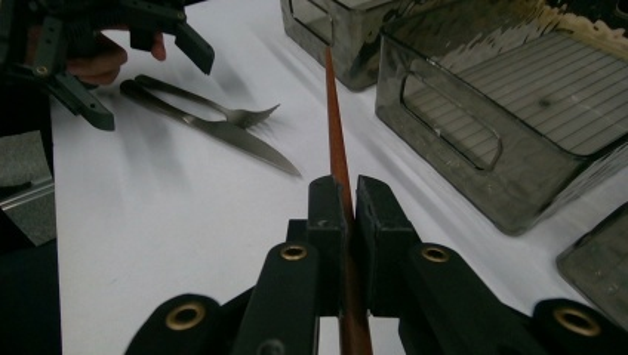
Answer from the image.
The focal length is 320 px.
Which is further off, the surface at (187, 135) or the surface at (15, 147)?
surface at (15, 147)
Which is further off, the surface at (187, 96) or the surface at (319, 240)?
surface at (187, 96)
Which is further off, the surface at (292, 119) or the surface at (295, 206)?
surface at (292, 119)
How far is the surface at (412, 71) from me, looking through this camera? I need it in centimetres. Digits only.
21.4
